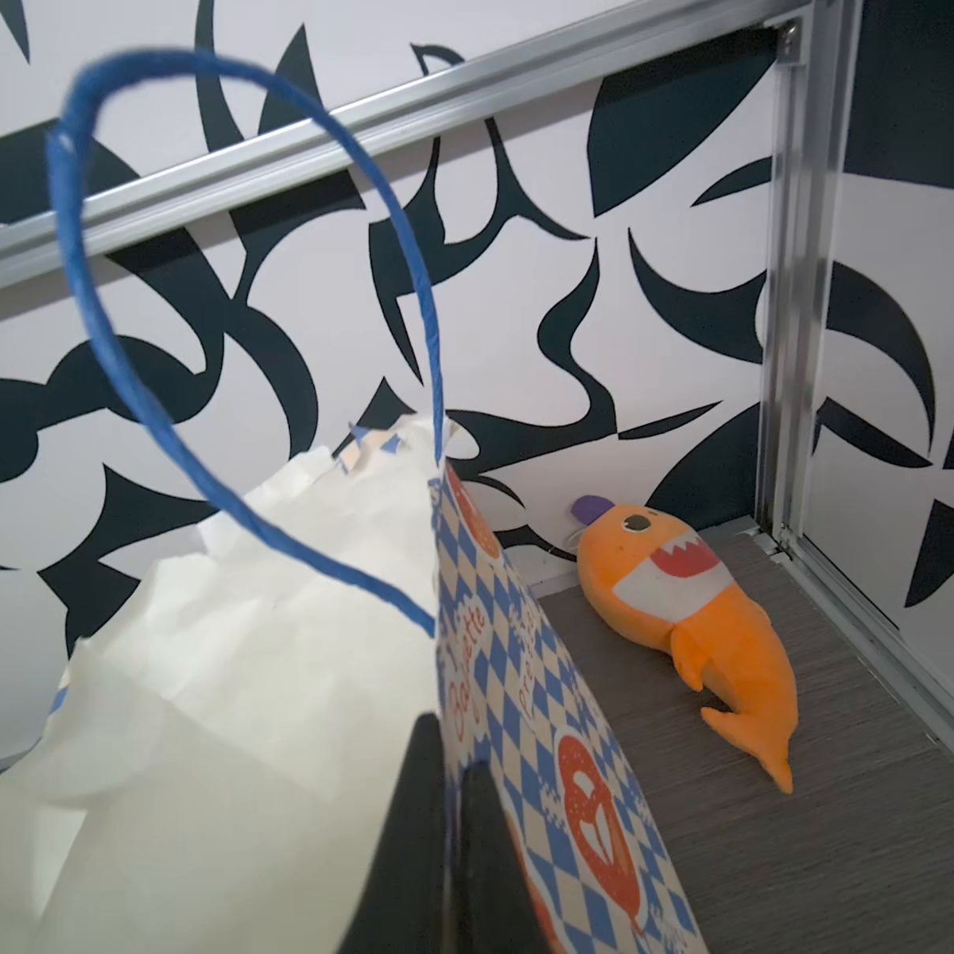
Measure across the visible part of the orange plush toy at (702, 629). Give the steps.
Real span ≈ 25.9 cm
Opposite edges: (576, 501), (796, 724)
Span in the image = √((796 − 576)² + (724 − 501)²) = 313 px
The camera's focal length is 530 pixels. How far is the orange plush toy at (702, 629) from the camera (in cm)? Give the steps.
Depth = focal length × real span / span in the image = 530 × 25.9 / 313 = 43.9 cm
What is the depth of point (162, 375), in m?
0.426
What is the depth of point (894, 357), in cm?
39.1
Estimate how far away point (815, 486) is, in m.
0.524
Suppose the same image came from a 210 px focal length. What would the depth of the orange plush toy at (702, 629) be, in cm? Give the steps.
Depth = focal length × real span / span in the image = 210 × 25.9 / 313 = 17.4 cm
